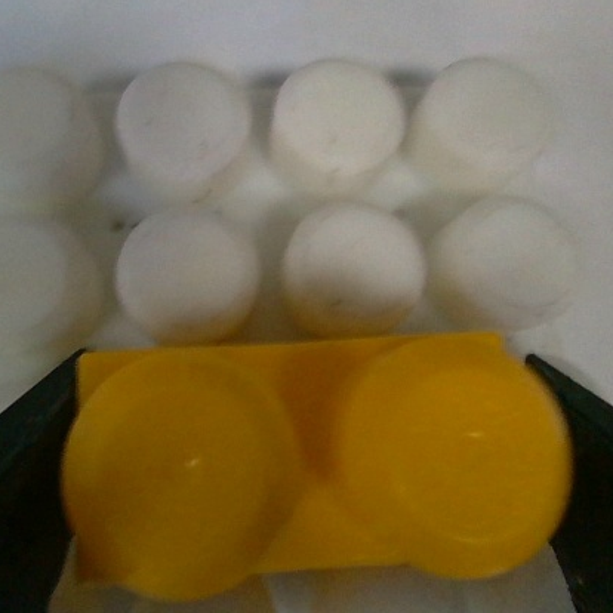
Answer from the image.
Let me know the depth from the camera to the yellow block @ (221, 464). 6.7 centimeters
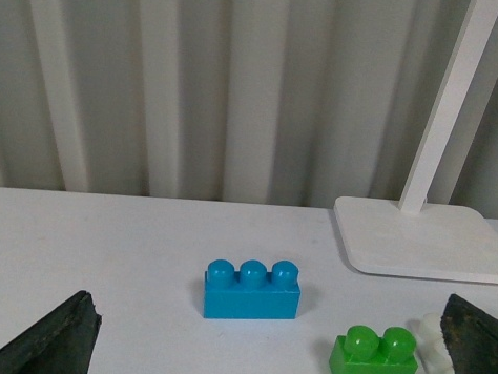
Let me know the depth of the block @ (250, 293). 42.0 centimeters
